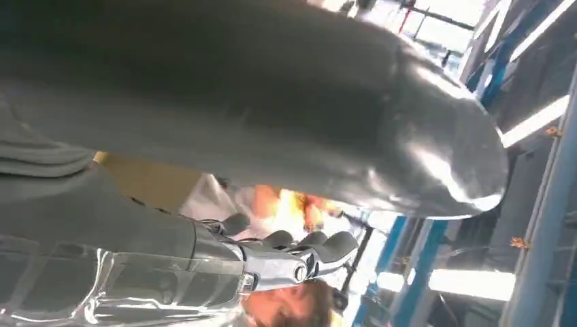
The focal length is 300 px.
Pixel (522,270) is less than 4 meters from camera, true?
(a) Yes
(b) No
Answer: a
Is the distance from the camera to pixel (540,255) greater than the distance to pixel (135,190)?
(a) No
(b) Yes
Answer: b
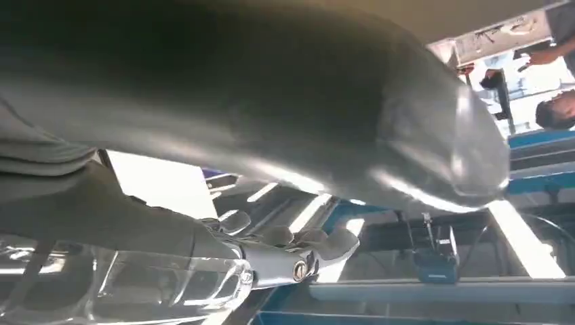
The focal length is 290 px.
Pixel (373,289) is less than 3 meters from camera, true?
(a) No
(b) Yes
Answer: b
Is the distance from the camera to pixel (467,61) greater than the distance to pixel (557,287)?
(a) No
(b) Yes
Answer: b
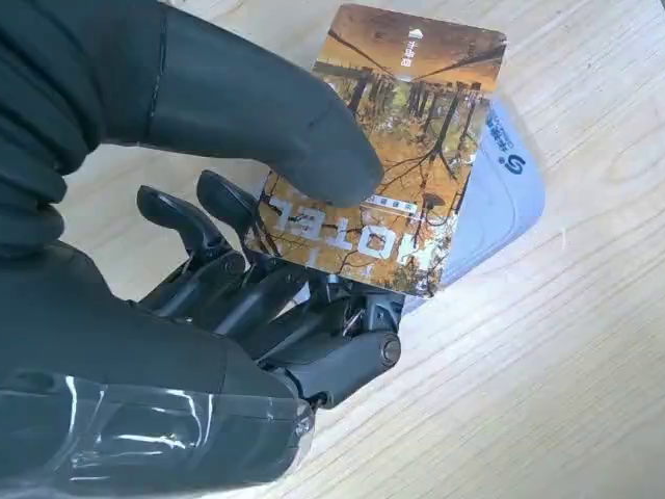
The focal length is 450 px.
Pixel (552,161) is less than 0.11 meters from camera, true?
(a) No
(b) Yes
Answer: a
